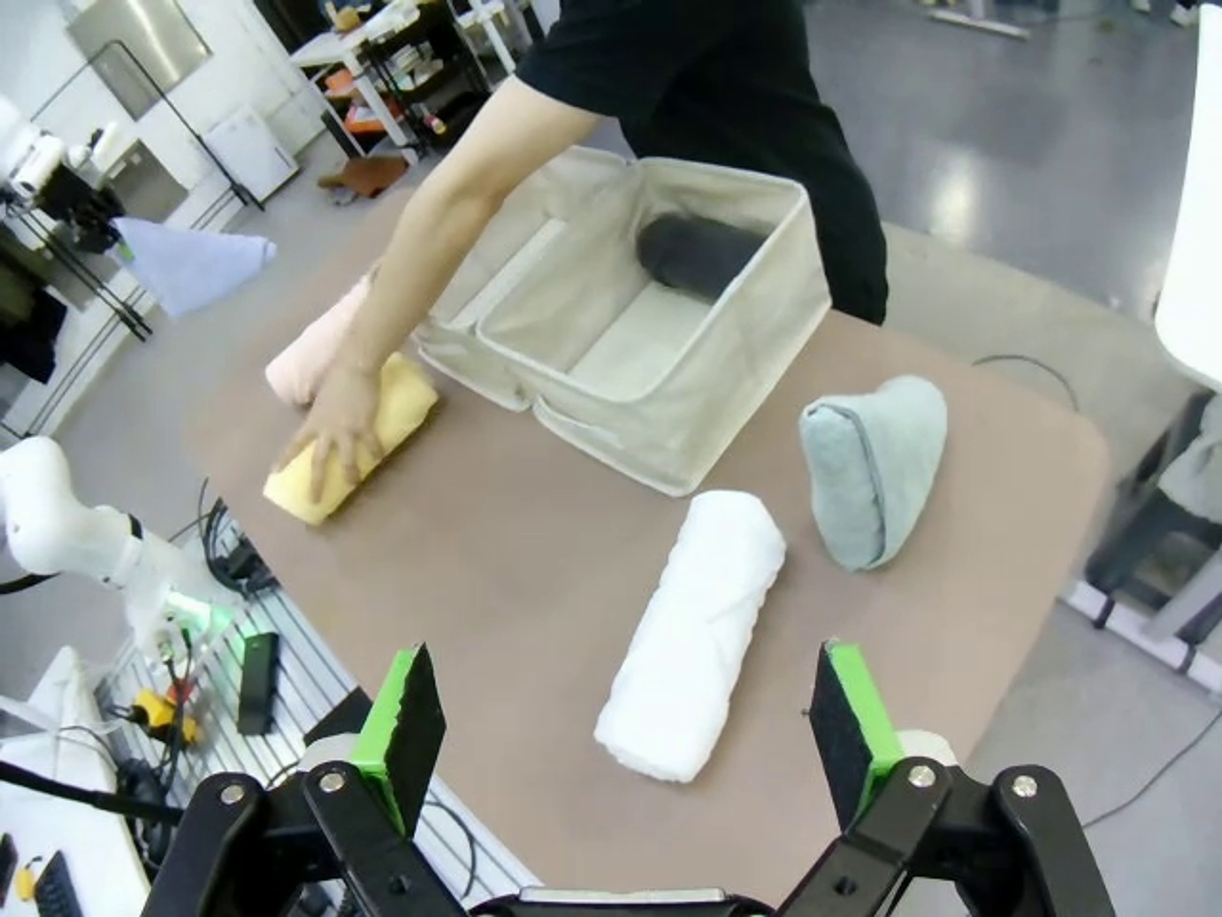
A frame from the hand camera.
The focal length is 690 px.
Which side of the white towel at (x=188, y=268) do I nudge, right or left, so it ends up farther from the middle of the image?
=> right
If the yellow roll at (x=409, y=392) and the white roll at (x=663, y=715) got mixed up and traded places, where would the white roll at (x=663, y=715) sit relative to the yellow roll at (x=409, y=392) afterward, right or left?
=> left
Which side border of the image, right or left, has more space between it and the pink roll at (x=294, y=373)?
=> right
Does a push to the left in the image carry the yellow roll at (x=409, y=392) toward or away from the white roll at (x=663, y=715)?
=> away from
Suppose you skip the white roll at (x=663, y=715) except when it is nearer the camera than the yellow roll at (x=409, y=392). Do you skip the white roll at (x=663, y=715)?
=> no
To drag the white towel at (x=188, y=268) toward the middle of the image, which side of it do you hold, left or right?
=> right
